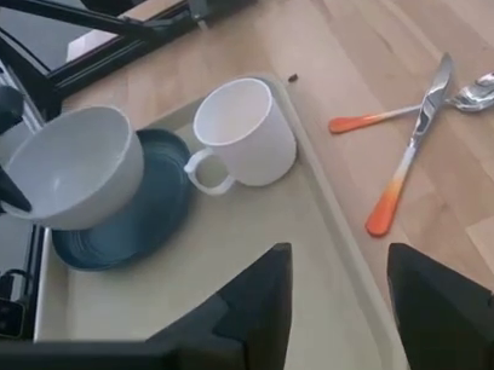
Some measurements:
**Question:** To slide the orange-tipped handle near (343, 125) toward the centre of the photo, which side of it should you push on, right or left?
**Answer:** Right

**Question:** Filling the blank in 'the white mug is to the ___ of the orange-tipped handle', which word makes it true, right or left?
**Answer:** Left

